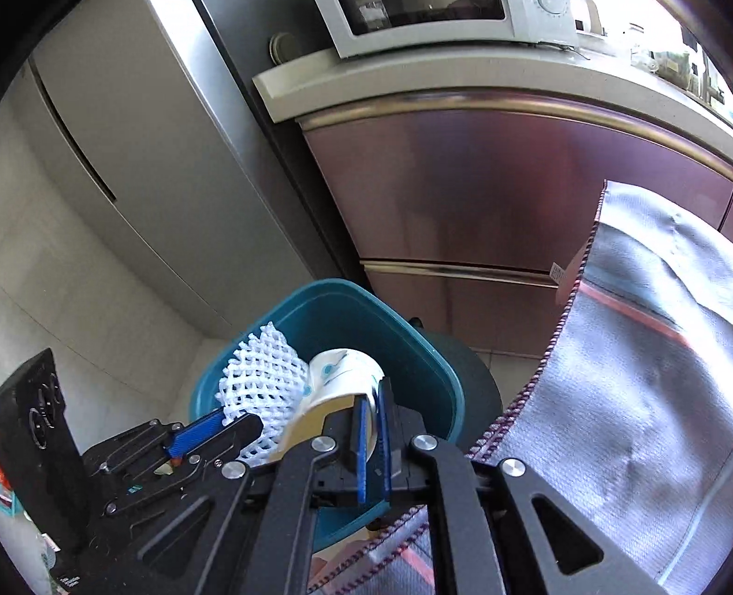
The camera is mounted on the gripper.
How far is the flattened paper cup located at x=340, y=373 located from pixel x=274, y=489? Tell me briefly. Around 3.2 inches, point to point.
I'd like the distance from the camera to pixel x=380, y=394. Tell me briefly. About 4.4 inches.
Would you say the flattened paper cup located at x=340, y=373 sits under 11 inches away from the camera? yep
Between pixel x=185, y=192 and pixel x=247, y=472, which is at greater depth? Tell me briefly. Pixel x=185, y=192 is further.
